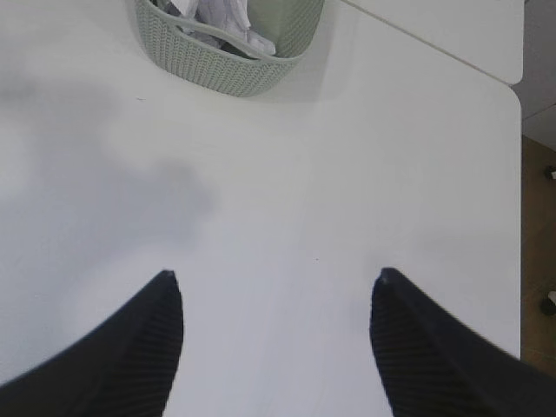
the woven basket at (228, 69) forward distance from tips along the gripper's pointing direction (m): 0.277
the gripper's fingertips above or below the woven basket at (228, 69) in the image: below
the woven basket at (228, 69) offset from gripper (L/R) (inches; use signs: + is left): 1.4
